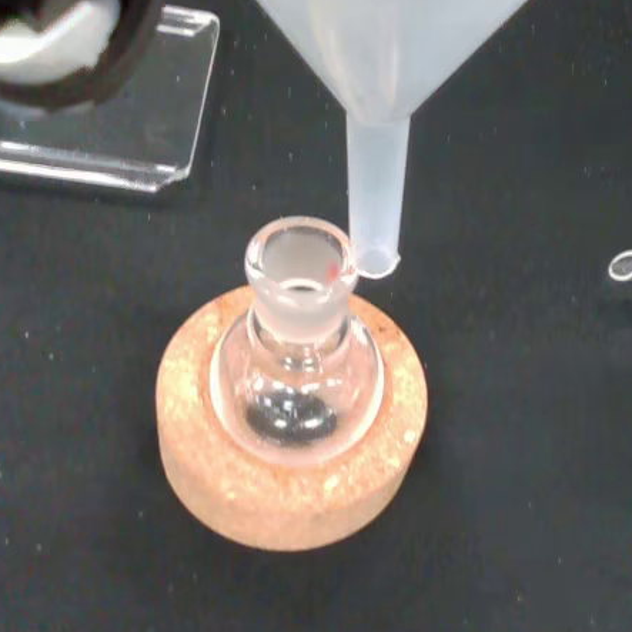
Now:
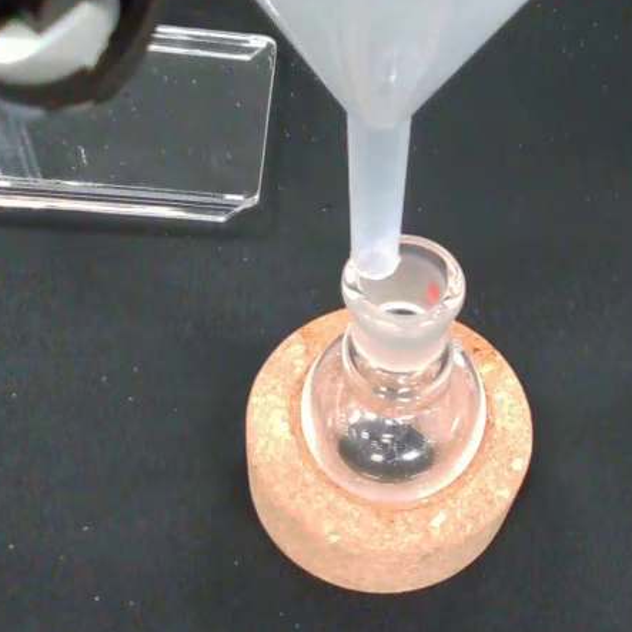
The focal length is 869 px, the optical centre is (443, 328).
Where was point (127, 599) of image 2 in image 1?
[34, 543]
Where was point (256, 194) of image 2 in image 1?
[187, 167]
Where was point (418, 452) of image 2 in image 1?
[319, 421]
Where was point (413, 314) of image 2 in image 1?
[312, 291]
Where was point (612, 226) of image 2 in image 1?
[529, 221]
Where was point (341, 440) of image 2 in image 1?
[248, 406]
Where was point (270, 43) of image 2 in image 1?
[213, 20]
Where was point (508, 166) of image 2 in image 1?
[436, 157]
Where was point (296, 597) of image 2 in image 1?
[195, 549]
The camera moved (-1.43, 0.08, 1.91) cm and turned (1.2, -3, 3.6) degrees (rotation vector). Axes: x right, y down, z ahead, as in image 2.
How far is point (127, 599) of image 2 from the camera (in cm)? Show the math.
In image 1: (34, 543)
Lens distortion: small
With the camera's turn undone = (34, 543) rotated by (-1.2, 3, -3.6) degrees = (101, 581)
Disparity in x = 101 - 127 = -26 px
Pixels from centre = 101 - 443 = -342 px
Depth = (focal length · move right - pixels from centre · move ahead) / disparity = (869 · (-1.43) - (-342) · 1.91) / (-26) = (-1242.67 - (-653.22)) / (-26) = -589.45 / (-26) = 22.7 cm
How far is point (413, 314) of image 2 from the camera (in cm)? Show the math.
In image 1: (312, 291)
Lens distortion: small
With the camera's turn undone = (312, 291) rotated by (-1.2, 3, -3.6) degrees = (357, 316)
Disparity in x = 357 - 413 = -56 px
Pixels from centre = 357 - 443 = -86 px
Depth = (focal length · move right - pixels from centre · move ahead) / disparity = (869 · (-1.43) - (-86) · 1.91) / (-56) = (-1242.67 - (-164.26)) / (-56) = -1078.41 / (-56) = 19.3 cm
